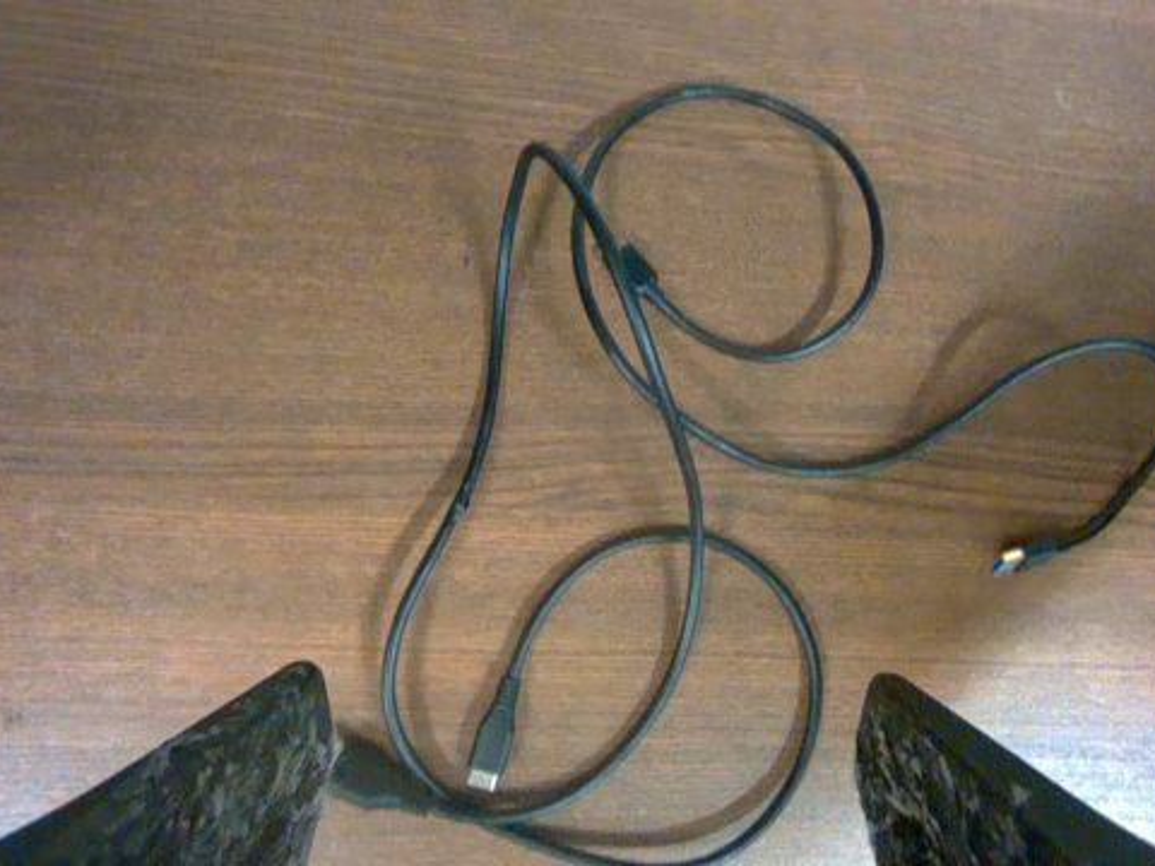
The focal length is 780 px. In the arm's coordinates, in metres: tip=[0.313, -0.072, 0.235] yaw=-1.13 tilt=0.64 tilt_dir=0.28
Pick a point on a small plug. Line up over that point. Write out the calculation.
Small plug: pixel (494, 737)
Spot straight below the gripper: (535, 612)
Offset right in the image ≈ -0.015 m
Offset up in the image ≈ -0.050 m
Image right, in the arm's axes = (cos(yaw), sin(yaw)) = (cos(-1.13), sin(-1.13)) = (0.427, -0.904)
Image up, in the arm's axes = (-sin(yaw), cos(yaw)) = (0.904, 0.427)
Move = offset right × image right + offset up × image up = -0.015 × (0.427, -0.904) + (-0.050) × (0.904, 0.427) = (-0.052, -0.008) m
New position = tip + move = (0.313, -0.072) + (-0.052, -0.008) = (0.261, -0.080) m
Distance to move = √((-0.052)² + (-0.008)²) = 0.053 m
Lined up before the move (within 0.02 m)? 0.053 ≥ 0.02, so no
